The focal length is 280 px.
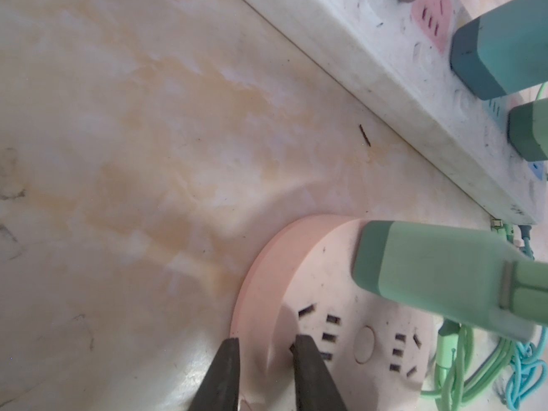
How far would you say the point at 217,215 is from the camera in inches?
4.46

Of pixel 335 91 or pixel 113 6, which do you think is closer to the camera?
pixel 113 6

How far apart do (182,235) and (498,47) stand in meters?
0.17

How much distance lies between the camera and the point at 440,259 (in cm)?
8.9

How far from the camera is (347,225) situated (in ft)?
0.37

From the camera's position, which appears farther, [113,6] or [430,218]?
[430,218]

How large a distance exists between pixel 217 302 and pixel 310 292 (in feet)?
0.12

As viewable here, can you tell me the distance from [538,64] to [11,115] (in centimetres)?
22.2

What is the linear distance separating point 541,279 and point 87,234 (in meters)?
0.13

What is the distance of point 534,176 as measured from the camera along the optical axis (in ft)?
0.77

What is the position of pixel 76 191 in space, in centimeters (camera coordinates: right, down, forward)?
(-6.3, -0.4, 8.6)

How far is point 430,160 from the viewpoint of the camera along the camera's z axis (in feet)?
0.66

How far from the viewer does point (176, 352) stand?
0.344 ft

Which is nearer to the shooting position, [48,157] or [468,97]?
[48,157]

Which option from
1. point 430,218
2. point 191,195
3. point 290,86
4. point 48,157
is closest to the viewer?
point 48,157

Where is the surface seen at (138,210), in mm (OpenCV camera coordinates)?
(-47, 1, 97)

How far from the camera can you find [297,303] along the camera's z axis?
0.10 metres

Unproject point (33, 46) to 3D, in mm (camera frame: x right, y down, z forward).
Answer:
(-72, -44, 80)

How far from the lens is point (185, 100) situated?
0.346 ft

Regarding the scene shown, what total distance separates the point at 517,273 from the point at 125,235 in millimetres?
119

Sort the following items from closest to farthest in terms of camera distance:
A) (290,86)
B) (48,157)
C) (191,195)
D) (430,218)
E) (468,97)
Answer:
(48,157), (191,195), (290,86), (468,97), (430,218)

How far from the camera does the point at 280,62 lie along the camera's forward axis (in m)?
0.13

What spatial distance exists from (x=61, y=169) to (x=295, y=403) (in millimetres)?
102
